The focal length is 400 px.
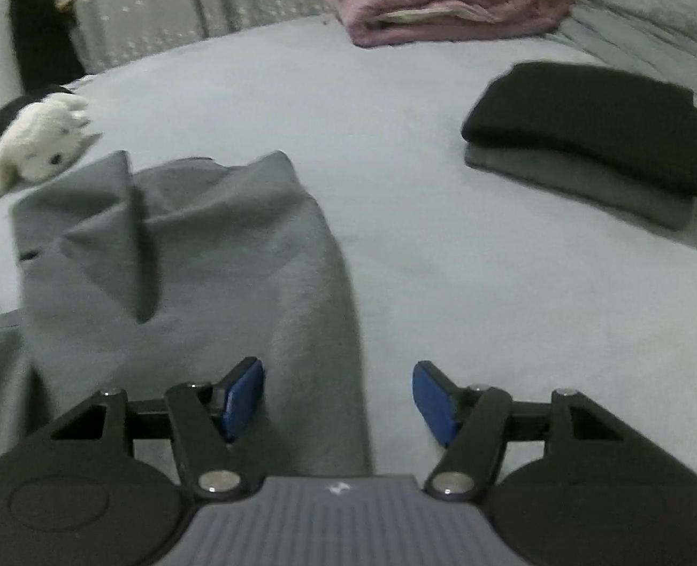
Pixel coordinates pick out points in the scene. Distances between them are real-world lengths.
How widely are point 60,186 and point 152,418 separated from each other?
223mm

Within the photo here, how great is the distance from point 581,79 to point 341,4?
651mm

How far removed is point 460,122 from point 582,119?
0.477 feet

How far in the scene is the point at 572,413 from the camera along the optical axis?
0.08m

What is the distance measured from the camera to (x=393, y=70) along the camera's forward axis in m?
0.52

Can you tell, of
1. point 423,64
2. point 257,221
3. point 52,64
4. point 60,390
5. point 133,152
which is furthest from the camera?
point 52,64

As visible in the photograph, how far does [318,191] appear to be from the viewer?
11.68 inches

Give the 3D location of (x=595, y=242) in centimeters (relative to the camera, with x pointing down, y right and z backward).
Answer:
(-2.6, 16.4, -22.3)

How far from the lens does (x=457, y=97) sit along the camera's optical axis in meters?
0.41

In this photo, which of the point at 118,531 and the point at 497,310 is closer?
the point at 118,531

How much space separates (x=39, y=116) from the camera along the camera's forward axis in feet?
1.31

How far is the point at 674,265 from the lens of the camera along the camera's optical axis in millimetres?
195

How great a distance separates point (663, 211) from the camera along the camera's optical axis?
0.21m

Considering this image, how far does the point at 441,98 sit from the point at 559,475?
44.4 centimetres

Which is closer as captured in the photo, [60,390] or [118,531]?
[118,531]

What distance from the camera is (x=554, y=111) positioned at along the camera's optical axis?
0.25 m

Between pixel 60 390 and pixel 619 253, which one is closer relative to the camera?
pixel 60 390

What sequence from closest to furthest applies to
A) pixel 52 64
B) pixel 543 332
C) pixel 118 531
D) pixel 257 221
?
pixel 118 531 < pixel 543 332 < pixel 257 221 < pixel 52 64

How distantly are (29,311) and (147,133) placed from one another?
389 mm

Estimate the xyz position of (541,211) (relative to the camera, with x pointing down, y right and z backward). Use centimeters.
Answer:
(-4.9, 13.7, -25.1)

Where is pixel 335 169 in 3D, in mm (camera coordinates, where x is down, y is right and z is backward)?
(-94, -11, -317)

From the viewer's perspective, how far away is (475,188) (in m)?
0.28

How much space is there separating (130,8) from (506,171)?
2.40m
